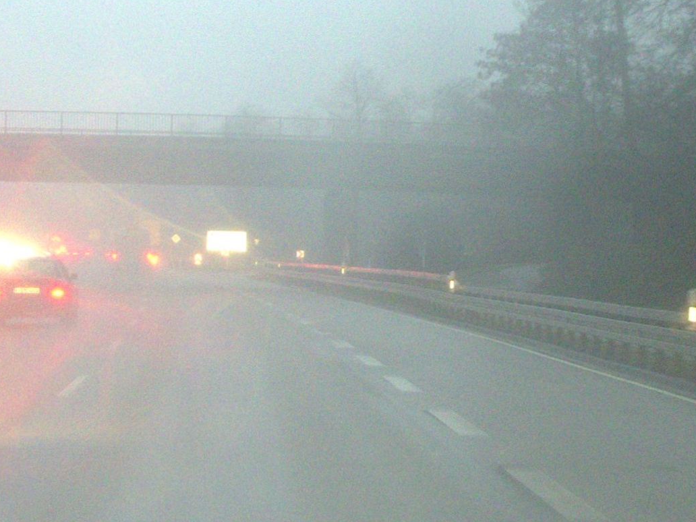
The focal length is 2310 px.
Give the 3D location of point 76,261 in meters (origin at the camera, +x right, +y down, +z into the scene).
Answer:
(-5.18, 0.01, 43.95)

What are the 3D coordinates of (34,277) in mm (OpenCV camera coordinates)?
(-5973, 315, 43882)

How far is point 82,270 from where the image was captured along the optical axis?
4389cm

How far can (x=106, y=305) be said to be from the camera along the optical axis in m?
44.0

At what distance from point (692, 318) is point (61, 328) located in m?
16.8

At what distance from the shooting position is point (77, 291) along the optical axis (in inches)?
1733

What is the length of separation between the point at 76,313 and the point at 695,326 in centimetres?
1669

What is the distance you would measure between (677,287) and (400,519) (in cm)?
1794

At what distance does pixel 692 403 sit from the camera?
30288 millimetres

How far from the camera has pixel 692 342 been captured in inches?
1195

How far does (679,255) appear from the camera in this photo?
30.4m

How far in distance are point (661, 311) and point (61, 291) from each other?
16544 millimetres

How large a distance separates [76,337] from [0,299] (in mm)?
1619

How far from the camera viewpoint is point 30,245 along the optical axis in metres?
43.8

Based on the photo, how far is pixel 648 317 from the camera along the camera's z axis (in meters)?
30.4

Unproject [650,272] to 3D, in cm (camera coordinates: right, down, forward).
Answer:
(398, 14, 3054)

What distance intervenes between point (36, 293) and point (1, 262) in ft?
2.94

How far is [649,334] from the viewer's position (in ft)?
99.5
